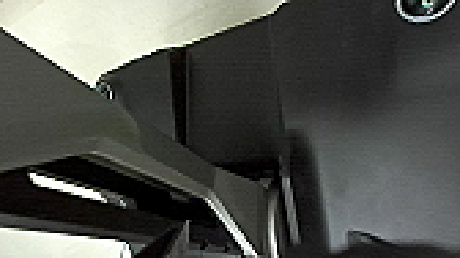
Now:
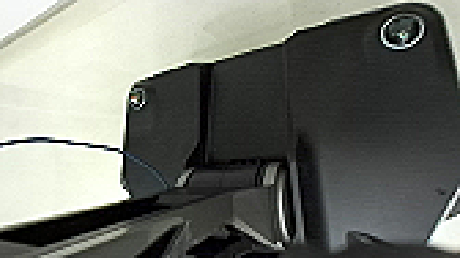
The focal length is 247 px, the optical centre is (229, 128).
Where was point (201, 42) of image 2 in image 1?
[176, 14]
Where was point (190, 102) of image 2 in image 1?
[162, 99]
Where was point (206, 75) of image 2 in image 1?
[180, 62]
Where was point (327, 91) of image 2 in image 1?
[325, 82]
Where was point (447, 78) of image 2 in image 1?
out of view
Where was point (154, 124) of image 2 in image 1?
hidden
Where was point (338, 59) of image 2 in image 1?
[339, 37]
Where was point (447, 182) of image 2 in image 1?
out of view
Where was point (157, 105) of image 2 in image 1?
[126, 103]
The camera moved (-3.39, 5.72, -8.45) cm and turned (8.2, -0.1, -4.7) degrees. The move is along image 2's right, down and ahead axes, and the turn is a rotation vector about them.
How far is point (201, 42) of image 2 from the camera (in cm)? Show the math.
Match in image 1: (176, 14)
Lens distortion: small
Corrected for the turn = (176, 14) rotated by (-8.2, 0.1, 4.7) degrees = (187, 51)
Shift in x = 187 − 201 = -14 px
Pixels from centre = 187 − 229 = -42 px
Depth = (focal length × move right − pixels from centre × move ahead) / shift = (247 × (-3.39) − (-42) × (-8.45)) / (-14) = (-837.33 − 354.9) / (-14) = -1192.23 / (-14) = 85.2 cm
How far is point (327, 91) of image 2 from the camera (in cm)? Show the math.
Match in image 1: (325, 82)
Lens distortion: small
Corrected for the turn = (325, 82) rotated by (-8.2, 0.1, 4.7) degrees = (326, 126)
Shift in y = 126 − 91 = 35 px
Pixels from centre = 126 − 128 = -2 px
Depth = (focal length × move down − pixels from centre × move ahead) / shift = (247 × 5.72 − (-2) × (-8.45)) / 35 = (1412.84 − 16.9) / 35 = 1395.94 / 35 = 39.9 cm
